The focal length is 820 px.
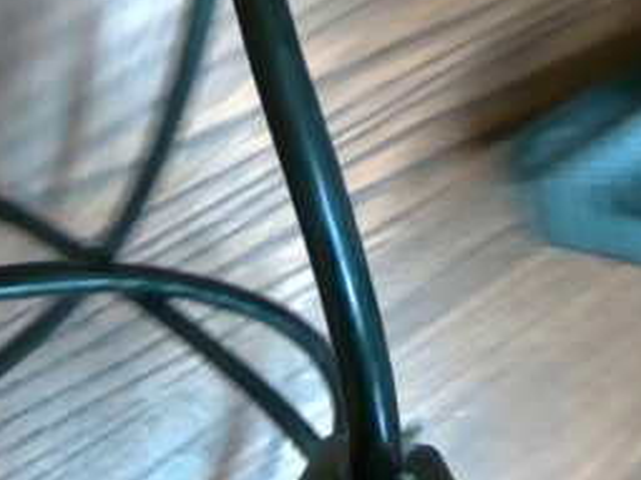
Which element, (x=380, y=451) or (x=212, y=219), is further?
(x=212, y=219)

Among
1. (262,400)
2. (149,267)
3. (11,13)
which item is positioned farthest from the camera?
(262,400)

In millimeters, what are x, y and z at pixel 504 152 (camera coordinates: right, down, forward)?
(52, -25, 224)

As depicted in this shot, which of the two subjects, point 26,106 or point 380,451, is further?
point 26,106

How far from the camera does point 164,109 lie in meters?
0.19

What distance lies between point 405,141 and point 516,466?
0.366ft

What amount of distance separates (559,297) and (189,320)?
112mm

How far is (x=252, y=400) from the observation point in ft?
0.70

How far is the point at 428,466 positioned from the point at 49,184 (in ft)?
0.41

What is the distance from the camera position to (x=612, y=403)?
26.4 cm

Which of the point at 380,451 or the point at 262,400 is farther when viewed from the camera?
the point at 262,400

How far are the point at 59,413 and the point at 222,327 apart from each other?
4.1 centimetres

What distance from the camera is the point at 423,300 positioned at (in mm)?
226

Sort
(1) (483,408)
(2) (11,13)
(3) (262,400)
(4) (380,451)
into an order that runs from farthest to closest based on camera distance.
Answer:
(1) (483,408) > (3) (262,400) > (2) (11,13) > (4) (380,451)

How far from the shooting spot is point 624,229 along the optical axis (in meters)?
0.16

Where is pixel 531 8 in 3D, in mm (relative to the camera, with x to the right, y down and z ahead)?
(58, -64, 217)

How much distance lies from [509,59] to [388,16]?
0.04 m

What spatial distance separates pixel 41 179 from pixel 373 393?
11.6cm

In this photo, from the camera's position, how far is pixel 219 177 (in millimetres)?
195

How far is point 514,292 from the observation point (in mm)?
238

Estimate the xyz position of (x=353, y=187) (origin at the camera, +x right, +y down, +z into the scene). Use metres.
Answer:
(0.009, -0.014, 0.209)

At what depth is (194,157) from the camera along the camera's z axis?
0.630 feet

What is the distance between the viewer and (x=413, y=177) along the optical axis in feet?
0.71
